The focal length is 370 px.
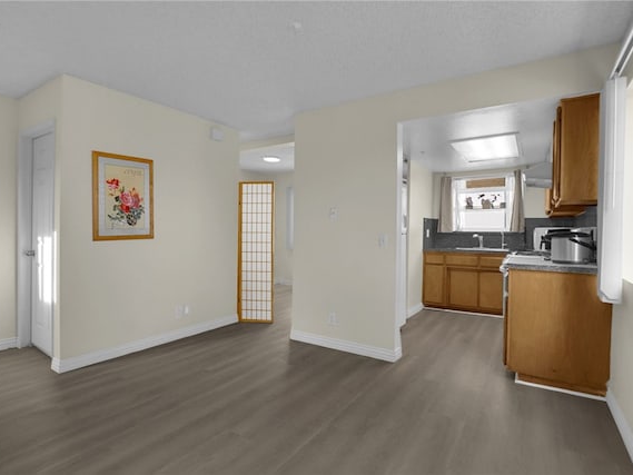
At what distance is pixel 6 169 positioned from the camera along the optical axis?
3.59m

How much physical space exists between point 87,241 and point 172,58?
177 cm

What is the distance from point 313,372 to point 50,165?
3.15 metres

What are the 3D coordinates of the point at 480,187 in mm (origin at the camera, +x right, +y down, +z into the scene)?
(2775, -851, 6407)

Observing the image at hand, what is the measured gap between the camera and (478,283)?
5.60m

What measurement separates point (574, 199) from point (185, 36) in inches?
120

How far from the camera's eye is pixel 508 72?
3001 millimetres

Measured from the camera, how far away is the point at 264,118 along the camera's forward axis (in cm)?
435

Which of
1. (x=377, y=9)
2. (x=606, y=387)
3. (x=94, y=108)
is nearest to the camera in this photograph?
(x=377, y=9)

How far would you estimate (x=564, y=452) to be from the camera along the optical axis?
213 centimetres

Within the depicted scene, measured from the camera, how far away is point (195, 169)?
4.28 metres

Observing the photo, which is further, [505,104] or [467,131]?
[467,131]

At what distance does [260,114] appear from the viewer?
4180mm

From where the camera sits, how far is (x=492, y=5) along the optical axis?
85.5 inches

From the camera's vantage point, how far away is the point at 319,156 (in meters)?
4.03

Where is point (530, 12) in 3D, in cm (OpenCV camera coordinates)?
(127, -134, 225)

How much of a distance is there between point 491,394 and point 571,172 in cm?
179

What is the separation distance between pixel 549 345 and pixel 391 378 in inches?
49.1

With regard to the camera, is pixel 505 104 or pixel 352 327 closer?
pixel 505 104

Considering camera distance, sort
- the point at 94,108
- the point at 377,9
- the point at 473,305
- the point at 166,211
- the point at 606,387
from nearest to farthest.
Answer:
the point at 377,9 < the point at 606,387 < the point at 94,108 < the point at 166,211 < the point at 473,305

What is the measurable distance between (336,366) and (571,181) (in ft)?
7.97

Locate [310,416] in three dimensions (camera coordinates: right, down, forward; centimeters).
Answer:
(-4, 119, 247)

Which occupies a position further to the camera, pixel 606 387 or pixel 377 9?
pixel 606 387
